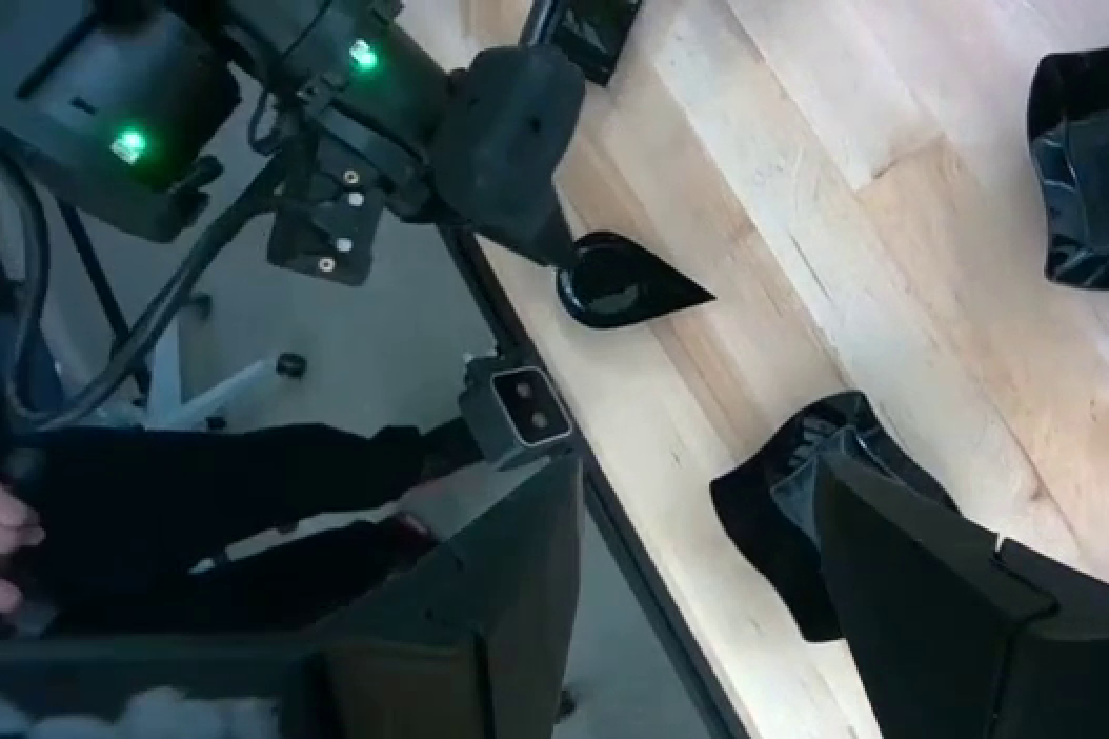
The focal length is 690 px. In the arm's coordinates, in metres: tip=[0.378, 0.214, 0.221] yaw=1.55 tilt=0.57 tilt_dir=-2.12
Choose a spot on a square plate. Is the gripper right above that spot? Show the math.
Square plate: pixel (790, 506)
Where the gripper would land: (915, 378)
Gap right in the image: about -0.047 m
Gap up in the image: about -0.057 m
Image right, in the arm's axes = (cos(yaw), sin(yaw)) = (cos(1.55), sin(1.55)) = (0.021, 1.000)
Image up, in the arm's axes = (-sin(yaw), cos(yaw)) = (-1.000, 0.021)
Move = gap right * image right + gap up * image up = -0.047 * (0.021, 1.000) + (-0.057) * (-1.000, 0.021) = (0.056, -0.048) m
New position = tip + move = (0.378, 0.214) + (0.056, -0.048) = (0.434, 0.166) m
Distance to move = sqrt(0.056^2 + (-0.048)^2) = 0.074 m
Lined up (within 0.02 m)? 0.074 >= 0.02, so no
